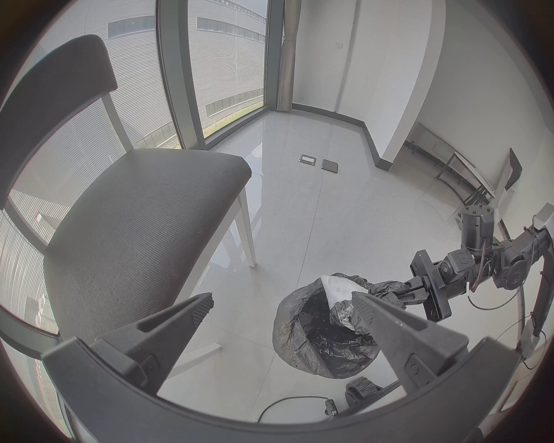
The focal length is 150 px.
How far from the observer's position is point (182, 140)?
0.865 meters

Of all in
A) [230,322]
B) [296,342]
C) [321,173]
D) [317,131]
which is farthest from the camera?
[317,131]

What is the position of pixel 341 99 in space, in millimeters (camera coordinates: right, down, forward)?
(916, -1756, 1671)

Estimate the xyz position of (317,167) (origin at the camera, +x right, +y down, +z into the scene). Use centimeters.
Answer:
(28.8, -39.2, 102.5)

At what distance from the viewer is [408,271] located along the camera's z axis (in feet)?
1.984

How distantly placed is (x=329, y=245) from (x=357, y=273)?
0.178 m

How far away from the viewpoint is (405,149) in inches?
63.06

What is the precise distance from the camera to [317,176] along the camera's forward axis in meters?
0.960

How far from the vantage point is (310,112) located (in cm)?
191.1

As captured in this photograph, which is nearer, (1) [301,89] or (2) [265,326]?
(2) [265,326]

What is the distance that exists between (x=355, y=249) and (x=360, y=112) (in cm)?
216.9

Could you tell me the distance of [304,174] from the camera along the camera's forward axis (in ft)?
3.169

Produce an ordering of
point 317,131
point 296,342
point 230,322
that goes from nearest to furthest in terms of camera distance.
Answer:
1. point 296,342
2. point 230,322
3. point 317,131

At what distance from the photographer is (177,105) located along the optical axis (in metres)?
0.659

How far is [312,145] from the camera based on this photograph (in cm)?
123.4

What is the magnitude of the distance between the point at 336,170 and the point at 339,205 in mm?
355

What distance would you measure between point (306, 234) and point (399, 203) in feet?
2.574

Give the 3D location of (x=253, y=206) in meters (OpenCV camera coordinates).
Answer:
(-0.124, -0.083, 0.776)

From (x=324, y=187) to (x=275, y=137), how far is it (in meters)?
0.743

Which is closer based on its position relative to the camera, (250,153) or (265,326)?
(265,326)

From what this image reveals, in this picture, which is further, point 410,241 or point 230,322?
point 410,241

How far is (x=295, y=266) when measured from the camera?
1.985 ft

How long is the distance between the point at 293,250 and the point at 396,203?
0.848m
